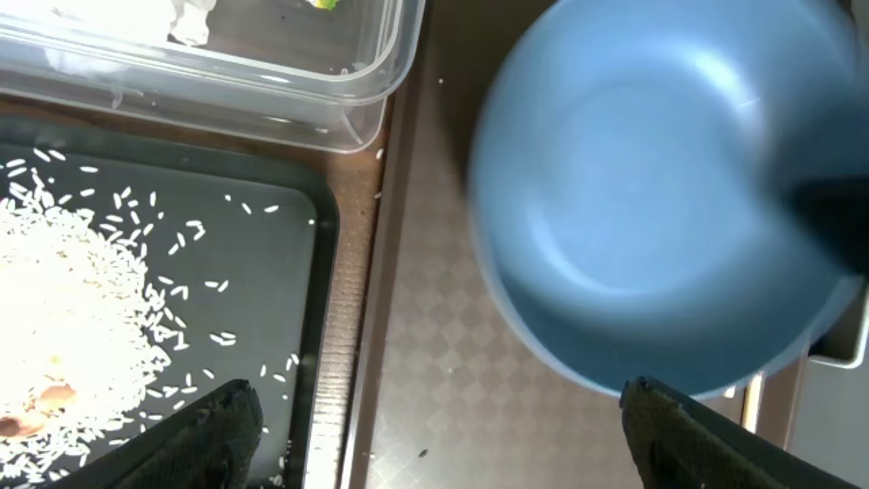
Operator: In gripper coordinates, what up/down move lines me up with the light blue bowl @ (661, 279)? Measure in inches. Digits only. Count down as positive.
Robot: 2.2
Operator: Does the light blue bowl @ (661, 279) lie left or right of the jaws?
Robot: right
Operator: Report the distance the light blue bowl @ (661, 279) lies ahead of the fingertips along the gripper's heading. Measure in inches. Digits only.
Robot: 5.9
